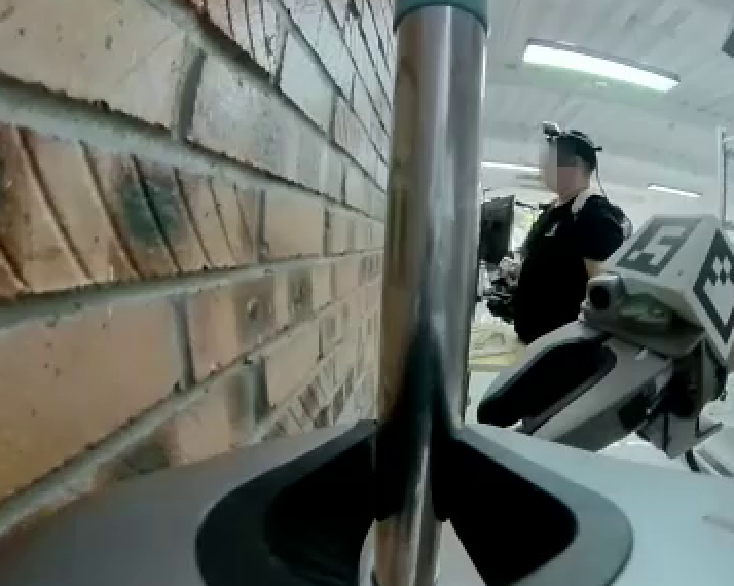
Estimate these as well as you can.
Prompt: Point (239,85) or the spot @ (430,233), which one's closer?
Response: It looks like the spot @ (430,233) is nearer.

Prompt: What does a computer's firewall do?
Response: It monitors network traffic and blocks connections that aren't allowed.

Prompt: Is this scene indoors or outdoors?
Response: Indoors

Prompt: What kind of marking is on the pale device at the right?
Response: Black and white square markers

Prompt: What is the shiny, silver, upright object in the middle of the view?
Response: It is a metal pole.

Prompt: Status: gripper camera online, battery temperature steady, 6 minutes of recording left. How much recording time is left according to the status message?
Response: 6 minutes

